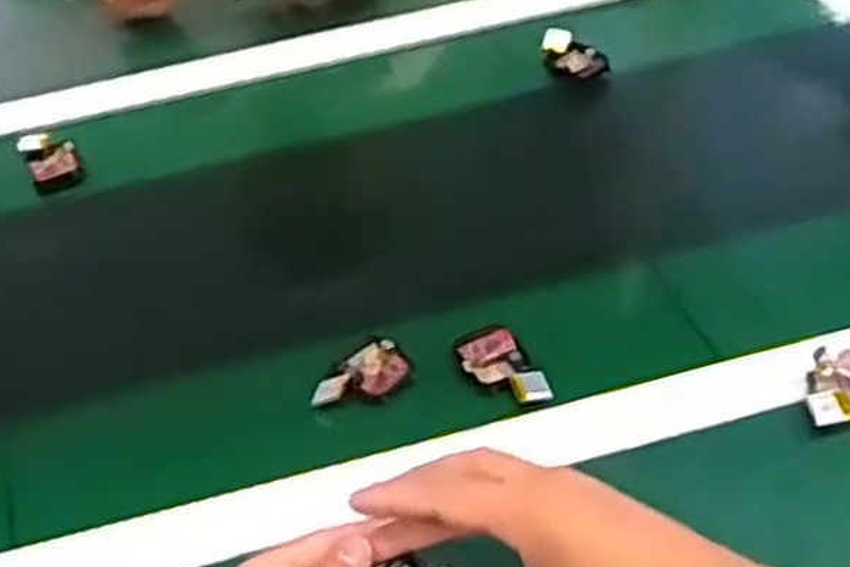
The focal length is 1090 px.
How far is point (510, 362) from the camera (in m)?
0.625
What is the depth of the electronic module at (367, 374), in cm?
64.1
